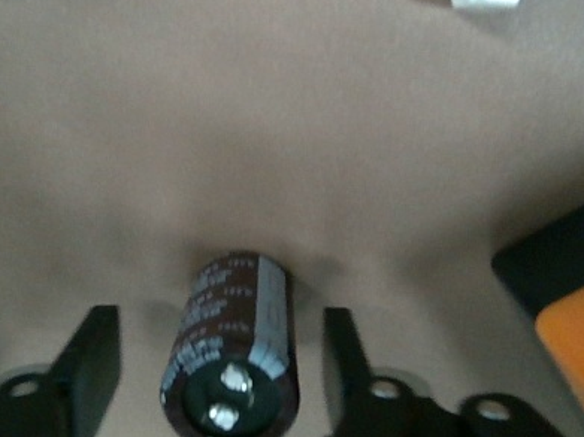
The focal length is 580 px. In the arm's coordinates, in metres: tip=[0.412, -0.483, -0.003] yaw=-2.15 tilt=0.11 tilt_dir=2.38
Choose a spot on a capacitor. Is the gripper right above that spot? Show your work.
Capacitor: at (229, 349)
Where the gripper would land: (219, 357)
Gap right in the image ≈ 0.006 m
Gap up in the image ≈ 0.028 m
Image right, in the arm's axes = (cos(yaw), sin(yaw)) = (cos(-2.15), sin(-2.15)) = (-0.547, -0.837)
Image up, in the arm's axes = (-sin(yaw), cos(yaw)) = (0.837, -0.547)
Move = gap right * image right + gap up * image up = 0.006 * (-0.547, -0.837) + 0.028 * (0.837, -0.547) = (0.020, -0.020) m
New position = tip + move = (0.412, -0.483) + (0.020, -0.020) = (0.432, -0.503) m
Length of the move = sqrt(0.020^2 + (-0.020)^2) = 0.028 m
Lined up (within 0.02 m)? 0.028 >= 0.02, so no
